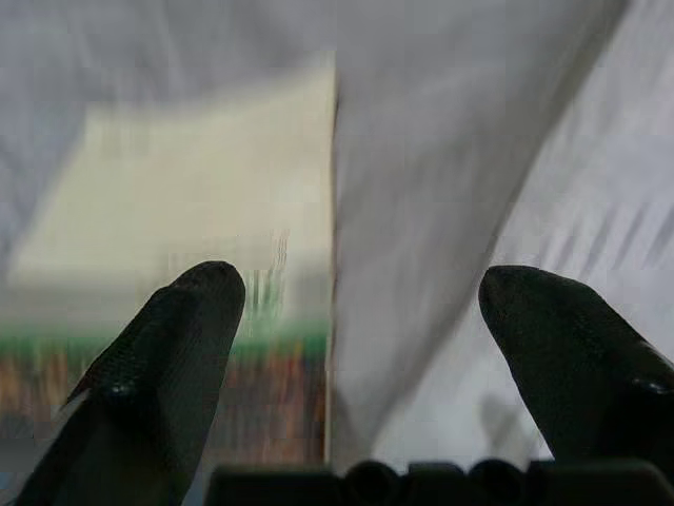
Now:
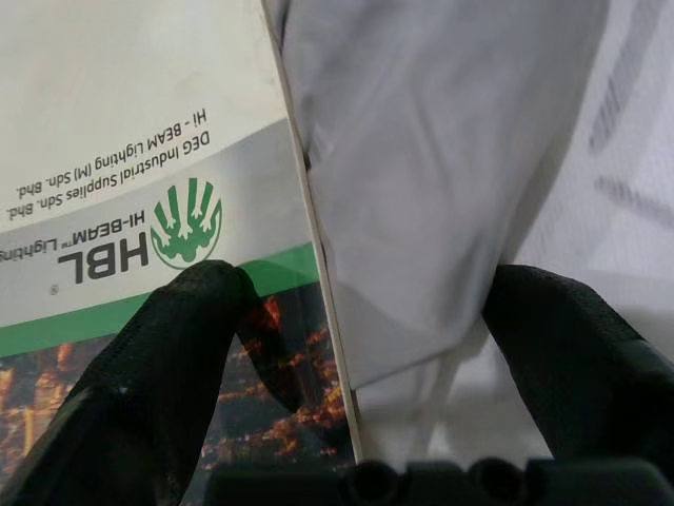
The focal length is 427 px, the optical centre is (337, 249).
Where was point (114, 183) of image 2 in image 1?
hidden
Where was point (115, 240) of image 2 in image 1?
hidden
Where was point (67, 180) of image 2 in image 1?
hidden
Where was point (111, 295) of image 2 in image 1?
hidden
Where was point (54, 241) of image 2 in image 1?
hidden
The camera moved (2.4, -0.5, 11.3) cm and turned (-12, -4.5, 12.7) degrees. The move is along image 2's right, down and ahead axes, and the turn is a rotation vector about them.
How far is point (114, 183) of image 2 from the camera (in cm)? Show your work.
Match in image 1: hidden, so can't triangulate
Estimated depth ≈ 12.3 cm
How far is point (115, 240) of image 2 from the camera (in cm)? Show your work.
Match in image 1: hidden, so can't triangulate
Estimated depth ≈ 11.9 cm
